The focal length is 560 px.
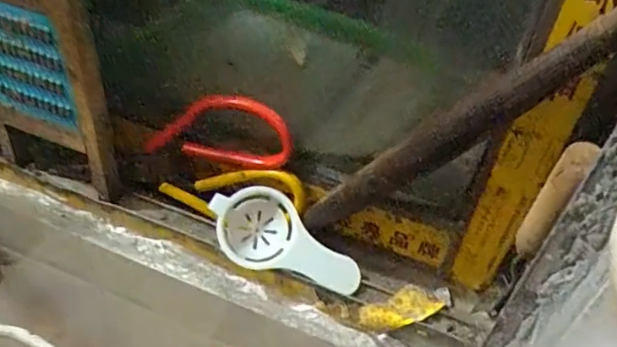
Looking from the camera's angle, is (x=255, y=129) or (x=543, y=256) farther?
(x=255, y=129)

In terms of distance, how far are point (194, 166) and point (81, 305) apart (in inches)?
9.62

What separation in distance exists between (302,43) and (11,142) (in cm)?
25.9

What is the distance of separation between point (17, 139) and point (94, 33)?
14.3 cm

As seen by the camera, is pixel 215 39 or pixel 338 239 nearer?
pixel 215 39

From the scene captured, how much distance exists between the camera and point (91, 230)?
1.487ft

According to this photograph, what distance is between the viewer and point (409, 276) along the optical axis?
42.1 centimetres

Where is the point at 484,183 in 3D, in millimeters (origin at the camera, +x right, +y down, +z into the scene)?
(107, 6, 340)

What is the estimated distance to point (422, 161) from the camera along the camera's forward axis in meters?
0.342

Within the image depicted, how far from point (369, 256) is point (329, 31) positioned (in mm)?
187

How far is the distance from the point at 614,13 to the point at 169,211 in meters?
0.328

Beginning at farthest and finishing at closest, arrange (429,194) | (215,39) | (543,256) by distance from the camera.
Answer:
(429,194)
(215,39)
(543,256)

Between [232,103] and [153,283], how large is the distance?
16.7 cm

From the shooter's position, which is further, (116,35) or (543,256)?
(116,35)

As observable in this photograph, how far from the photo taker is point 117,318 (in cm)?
54.3

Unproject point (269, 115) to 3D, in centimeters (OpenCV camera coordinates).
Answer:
(-2.7, -3.9, 38.0)

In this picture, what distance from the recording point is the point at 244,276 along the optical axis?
430 millimetres

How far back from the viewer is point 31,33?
0.346 metres

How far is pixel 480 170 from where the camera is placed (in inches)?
13.15

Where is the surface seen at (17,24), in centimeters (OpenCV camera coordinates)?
(-17.9, -9.1, 34.4)

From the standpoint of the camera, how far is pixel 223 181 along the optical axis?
0.420 meters

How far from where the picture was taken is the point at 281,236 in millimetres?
419

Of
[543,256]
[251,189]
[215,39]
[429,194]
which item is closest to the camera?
[543,256]
